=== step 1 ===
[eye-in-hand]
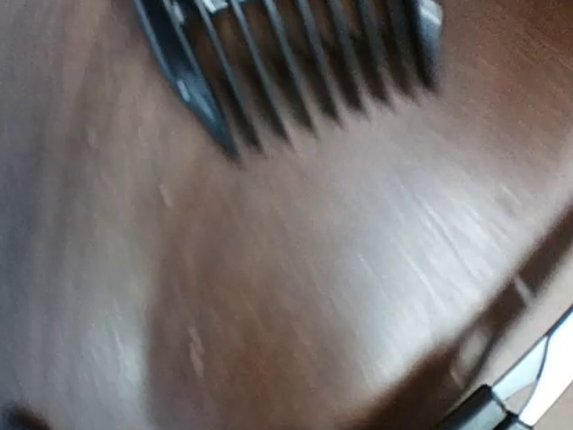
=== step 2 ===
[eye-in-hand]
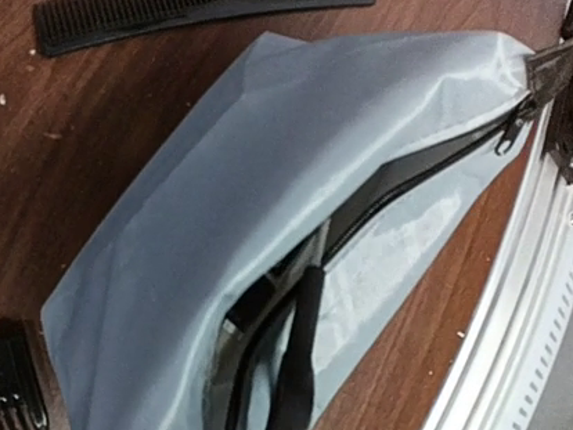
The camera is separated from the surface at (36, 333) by 6.0 inches.
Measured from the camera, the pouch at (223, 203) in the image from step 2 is 4.4 inches away.
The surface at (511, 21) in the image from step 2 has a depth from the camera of 12.3 inches.
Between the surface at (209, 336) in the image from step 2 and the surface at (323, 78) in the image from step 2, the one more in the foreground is the surface at (209, 336) in the image from step 2.
